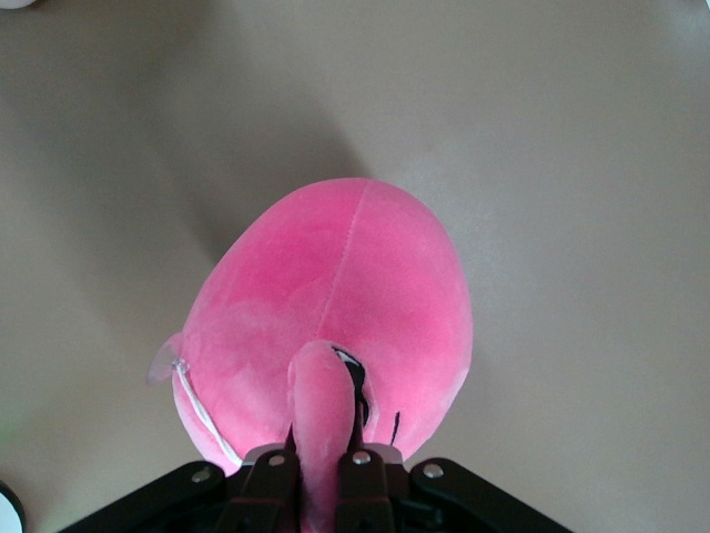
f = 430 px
Give an estimate of the distance between the spot at pixel <79, 506> and the spot at pixel <274, 361>. Answer in millimeters.
576 millimetres
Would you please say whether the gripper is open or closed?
The gripper is mostly closed, pinching part of the object between its jaws.
How far is it from the spot at pixel <387, 385> over to the toy at <343, 289> (millimeters)?
44 millimetres
Let me know how far beyond the toy at <343, 289> the spot at pixel <555, 342> sits along the viewing direction. Answer in millimeters.
291 millimetres
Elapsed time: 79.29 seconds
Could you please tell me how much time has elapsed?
79.29 seconds
How much more depth does the spot at pixel <79, 506> have than the spot at pixel <387, 385> (millimeters)?
381 millimetres
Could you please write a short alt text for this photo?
A pink plush toy is held by a black gripper above a plain grey surface.
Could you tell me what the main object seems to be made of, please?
Soft plush fabric
